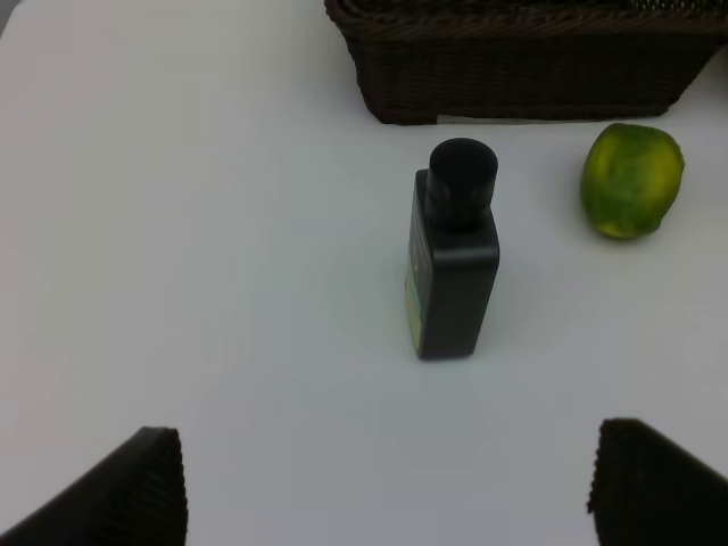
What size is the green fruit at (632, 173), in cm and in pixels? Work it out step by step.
Physical size ≈ 7.7 cm
Edge pixels: (618, 238), (643, 126)
Apparent size = √((643 - 618)² + (238 - 126)²) = 115 px
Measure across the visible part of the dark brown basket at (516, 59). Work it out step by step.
Physical size ≈ 24.2 cm
Edge pixels: (355, 61), (705, 61)
Apparent size = 705 - 355 = 350 px
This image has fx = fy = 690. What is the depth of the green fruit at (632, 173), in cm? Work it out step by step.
Depth = focal length × physical size / apparent size = 690 × 7.7 / 115 = 46.2 cm
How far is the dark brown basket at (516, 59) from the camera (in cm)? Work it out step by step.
Depth = focal length × physical size / apparent size = 690 × 24.2 / 350 = 47.7 cm
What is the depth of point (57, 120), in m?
0.530
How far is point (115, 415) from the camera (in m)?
0.388
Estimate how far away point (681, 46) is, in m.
0.466
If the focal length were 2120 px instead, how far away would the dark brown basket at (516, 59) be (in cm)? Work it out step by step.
Depth = focal length × physical size / apparent size = 2120 × 24.2 / 350 = 146.6 cm
